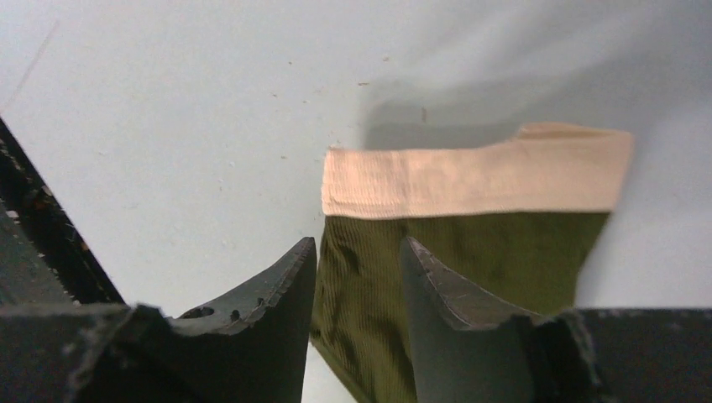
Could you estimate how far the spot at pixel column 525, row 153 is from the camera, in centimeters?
17.5 centimeters

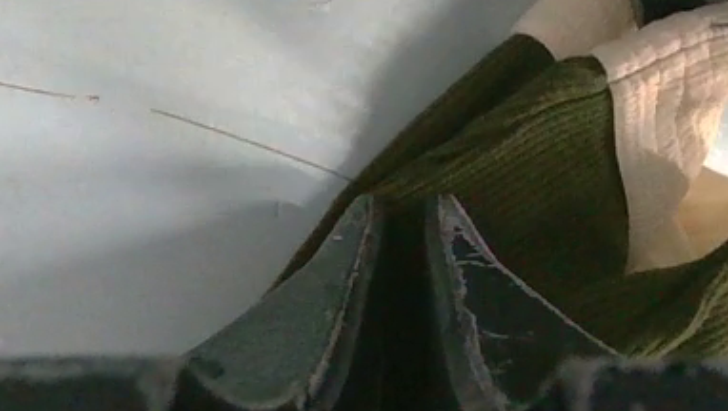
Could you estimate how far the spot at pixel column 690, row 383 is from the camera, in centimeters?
3.4 centimeters

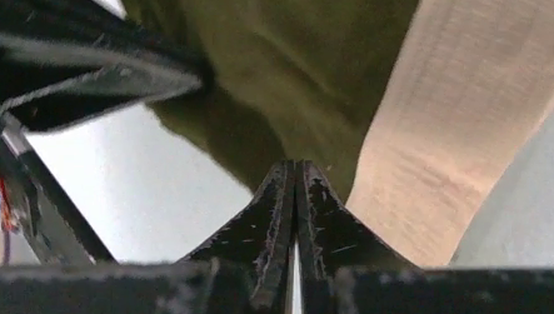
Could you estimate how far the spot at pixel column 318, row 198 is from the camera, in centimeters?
11.1 centimeters

